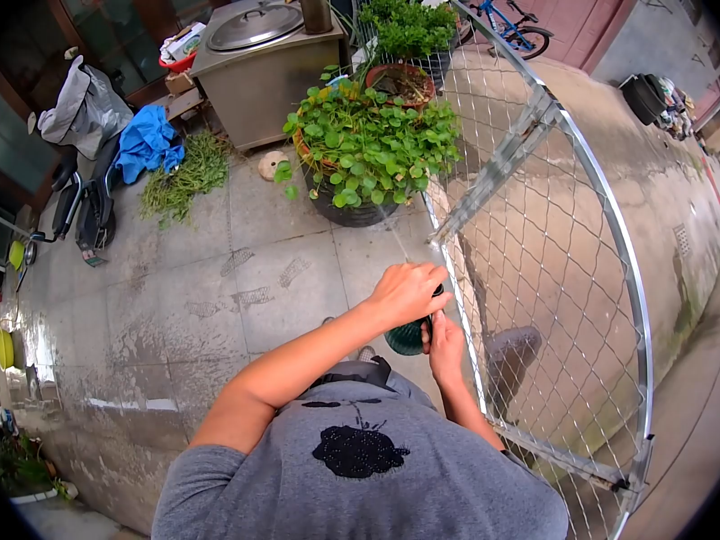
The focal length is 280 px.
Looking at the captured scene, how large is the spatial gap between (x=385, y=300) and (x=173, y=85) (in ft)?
7.554

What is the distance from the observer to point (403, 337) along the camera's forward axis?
52.7 centimetres

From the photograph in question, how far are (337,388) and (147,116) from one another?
7.252 ft

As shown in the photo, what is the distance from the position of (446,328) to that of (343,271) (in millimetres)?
1091

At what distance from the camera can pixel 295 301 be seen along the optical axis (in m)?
1.484

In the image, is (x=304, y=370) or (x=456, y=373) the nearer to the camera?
(x=304, y=370)

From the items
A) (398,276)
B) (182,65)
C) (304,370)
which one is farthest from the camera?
(182,65)

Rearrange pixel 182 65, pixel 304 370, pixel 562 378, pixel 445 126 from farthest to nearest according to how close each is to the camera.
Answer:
pixel 182 65, pixel 445 126, pixel 562 378, pixel 304 370

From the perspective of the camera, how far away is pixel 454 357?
16.27 inches

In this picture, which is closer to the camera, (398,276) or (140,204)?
(398,276)

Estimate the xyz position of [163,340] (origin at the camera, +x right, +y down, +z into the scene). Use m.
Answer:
(-1.215, 0.458, 1.358)

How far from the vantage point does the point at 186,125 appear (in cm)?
157.3

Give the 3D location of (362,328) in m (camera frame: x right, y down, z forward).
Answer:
(0.003, 0.078, 0.364)

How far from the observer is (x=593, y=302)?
166.0 centimetres

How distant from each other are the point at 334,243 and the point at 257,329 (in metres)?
0.648

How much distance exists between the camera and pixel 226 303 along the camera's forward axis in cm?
144.3

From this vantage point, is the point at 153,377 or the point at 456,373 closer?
the point at 456,373

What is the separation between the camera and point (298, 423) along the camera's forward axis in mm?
268

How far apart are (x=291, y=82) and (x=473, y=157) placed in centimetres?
138.9

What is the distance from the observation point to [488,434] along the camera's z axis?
1.211 ft

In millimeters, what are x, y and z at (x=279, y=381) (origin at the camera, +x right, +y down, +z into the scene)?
(-104, 147, 330)

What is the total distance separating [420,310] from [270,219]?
1350 mm

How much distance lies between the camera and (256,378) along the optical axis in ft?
1.078
